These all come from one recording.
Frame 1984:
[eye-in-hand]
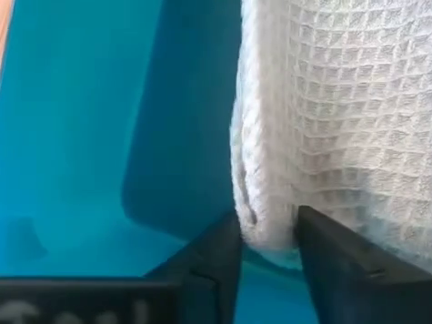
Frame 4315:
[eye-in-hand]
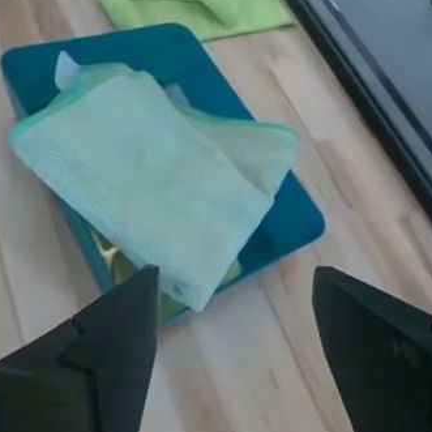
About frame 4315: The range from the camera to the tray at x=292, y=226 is 38.0 cm.
